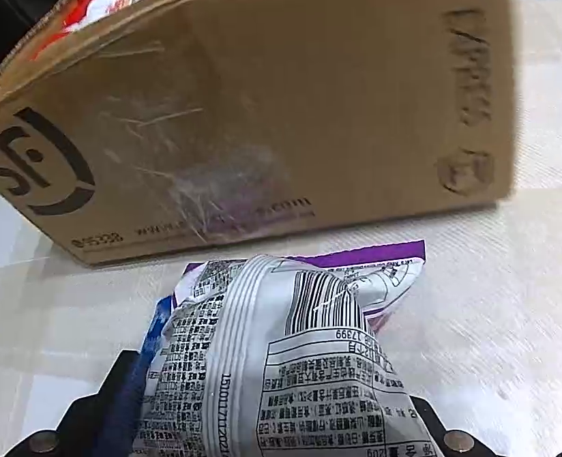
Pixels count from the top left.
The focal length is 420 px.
Tell me the distance from the viewpoint to the cardboard box near column 299, row 78.
In camera coordinates, the cardboard box near column 299, row 78 has a depth of 105 mm.
Tell me the distance from the viewpoint to the spot at pixel column 420, row 43.
In camera coordinates, the spot at pixel column 420, row 43 has a depth of 93 mm.
Tell me the distance from the viewpoint to the spot at pixel column 292, row 24.
In camera coordinates, the spot at pixel column 292, row 24 has a depth of 92 mm.
Tell me the distance from the viewpoint to the spot at pixel column 125, row 455.
In camera coordinates, the spot at pixel column 125, row 455 has a depth of 82 mm.
Tell me the distance from the viewpoint to the spot at pixel column 232, row 140.
In camera coordinates, the spot at pixel column 232, row 140 has a depth of 124 mm.
Tell me the distance from the viewpoint to the spot at pixel column 492, row 228.
In camera coordinates, the spot at pixel column 492, row 228 has a depth of 142 mm.
Find the difference in distance from the camera, the spot at pixel column 232, row 161 versus the spot at pixel column 185, row 365.
Subtracting the depth of the spot at pixel column 185, row 365 from that of the spot at pixel column 232, row 161 gives 34 mm.
Based on this photo, what's the distance between the spot at pixel column 125, row 455 and the cardboard box near column 299, row 78?
Taking depth into account, the spot at pixel column 125, row 455 and the cardboard box near column 299, row 78 are 103 mm apart.
